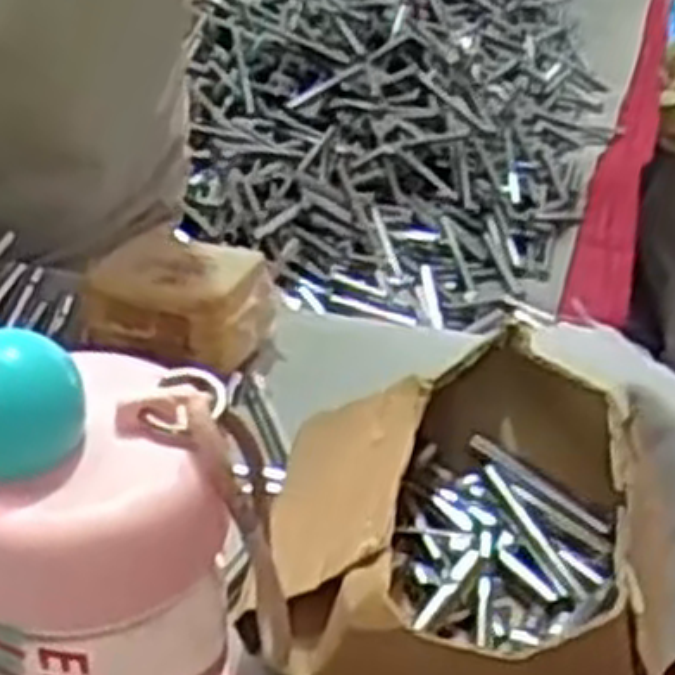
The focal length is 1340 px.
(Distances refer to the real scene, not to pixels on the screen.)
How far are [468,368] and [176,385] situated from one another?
0.626 feet

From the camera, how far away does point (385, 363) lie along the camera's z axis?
670 mm

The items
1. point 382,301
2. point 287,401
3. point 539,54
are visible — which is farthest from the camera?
point 539,54

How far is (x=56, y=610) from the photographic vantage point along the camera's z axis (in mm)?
367

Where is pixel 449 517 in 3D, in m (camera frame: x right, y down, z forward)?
(0.044, 0.072, 0.538)

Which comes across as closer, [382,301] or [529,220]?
[382,301]

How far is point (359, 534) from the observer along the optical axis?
0.466 meters

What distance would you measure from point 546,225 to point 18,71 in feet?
2.259

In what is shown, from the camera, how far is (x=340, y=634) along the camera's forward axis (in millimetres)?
425

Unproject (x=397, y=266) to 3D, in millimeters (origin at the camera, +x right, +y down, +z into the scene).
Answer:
(47, -56, 1065)

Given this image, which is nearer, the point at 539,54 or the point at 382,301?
the point at 382,301

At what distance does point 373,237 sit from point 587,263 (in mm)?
222

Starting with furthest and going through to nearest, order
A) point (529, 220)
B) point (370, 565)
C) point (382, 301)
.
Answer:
point (529, 220)
point (382, 301)
point (370, 565)

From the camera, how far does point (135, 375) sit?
0.407 meters

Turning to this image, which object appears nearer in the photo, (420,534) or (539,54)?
(420,534)

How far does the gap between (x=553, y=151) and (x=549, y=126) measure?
0.163 feet

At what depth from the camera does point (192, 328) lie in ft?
1.999

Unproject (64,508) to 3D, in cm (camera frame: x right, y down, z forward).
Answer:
(-7.4, 4.7, 36.1)

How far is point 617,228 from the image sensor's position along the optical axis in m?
1.196

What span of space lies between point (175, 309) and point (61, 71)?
120mm

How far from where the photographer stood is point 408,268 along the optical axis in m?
1.071

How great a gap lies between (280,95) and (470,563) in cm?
68.6

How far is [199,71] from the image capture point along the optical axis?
3.521ft
